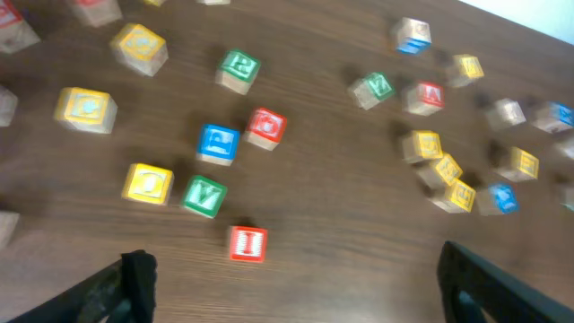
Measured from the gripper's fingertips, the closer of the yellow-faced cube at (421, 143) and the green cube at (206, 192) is the green cube.
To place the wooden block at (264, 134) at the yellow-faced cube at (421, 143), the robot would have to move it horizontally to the right in the image.
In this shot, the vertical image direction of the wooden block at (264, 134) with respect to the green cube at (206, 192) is up.
